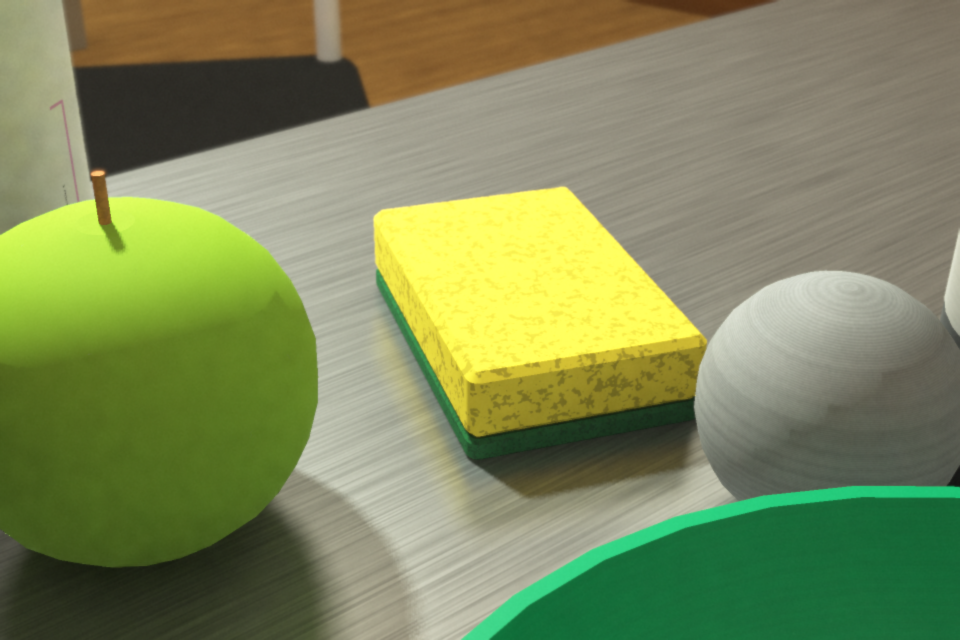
The distance from the camera to the ball located at <829, 389> comes out to 244mm.
The depth at the sponge located at <533, 322> is 308mm.
Point <415, 354> is at a depth of 336mm.
